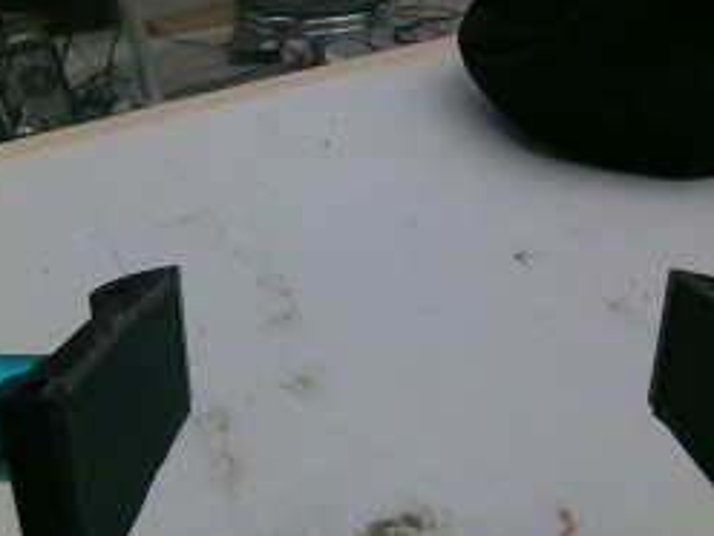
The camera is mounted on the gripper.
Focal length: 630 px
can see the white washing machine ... no
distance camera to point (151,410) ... 86 millimetres
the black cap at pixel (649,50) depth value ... 354 millimetres
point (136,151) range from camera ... 408 millimetres
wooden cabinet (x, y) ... no wooden cabinet in view
